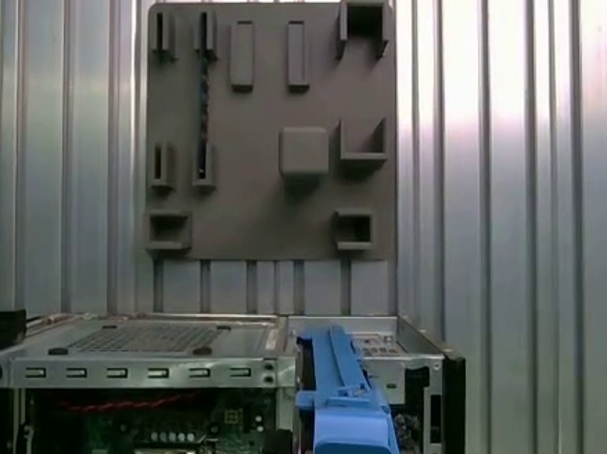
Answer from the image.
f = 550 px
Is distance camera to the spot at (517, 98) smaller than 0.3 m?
no

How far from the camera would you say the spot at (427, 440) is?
About 0.296 m.

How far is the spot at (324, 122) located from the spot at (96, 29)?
Roughly 0.212 m in a straight line.

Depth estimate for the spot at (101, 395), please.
Approximately 0.302 m.

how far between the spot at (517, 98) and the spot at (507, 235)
roughly 0.118 m

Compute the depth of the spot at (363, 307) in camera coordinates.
It's roughly 0.462 m from the lens.

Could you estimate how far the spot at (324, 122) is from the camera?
Its depth is about 0.456 m.

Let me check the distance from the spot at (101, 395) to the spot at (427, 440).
They're about 0.180 m apart.

